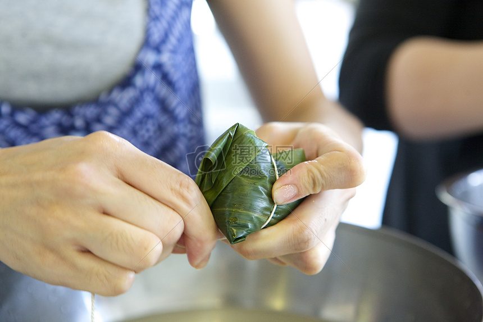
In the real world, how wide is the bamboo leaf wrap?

about 2.7 inches

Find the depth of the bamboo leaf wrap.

about 11.5 inches

